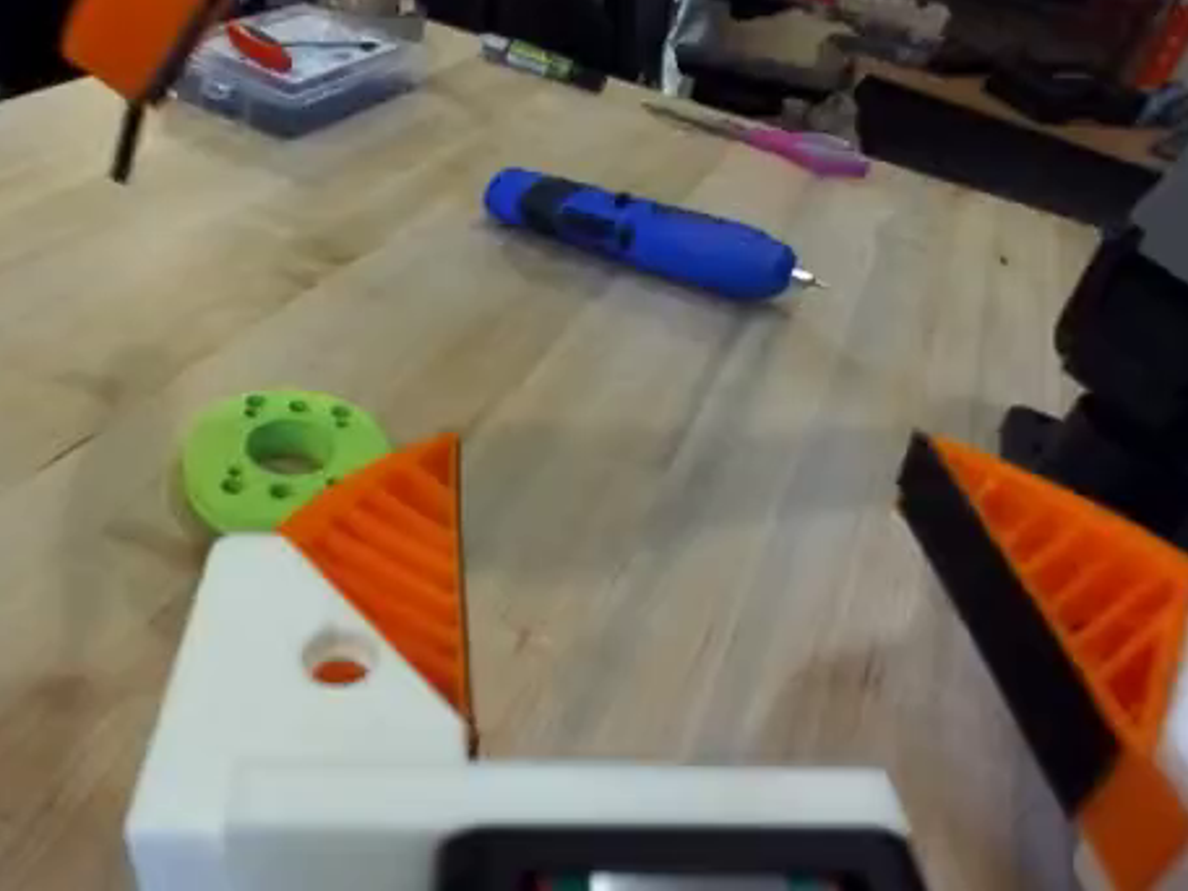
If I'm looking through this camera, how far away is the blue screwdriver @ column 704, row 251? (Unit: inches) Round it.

Approximately 23 inches

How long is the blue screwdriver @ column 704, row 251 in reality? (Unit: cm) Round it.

Approximately 23 centimeters

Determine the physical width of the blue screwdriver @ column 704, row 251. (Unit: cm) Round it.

Approximately 4 centimeters

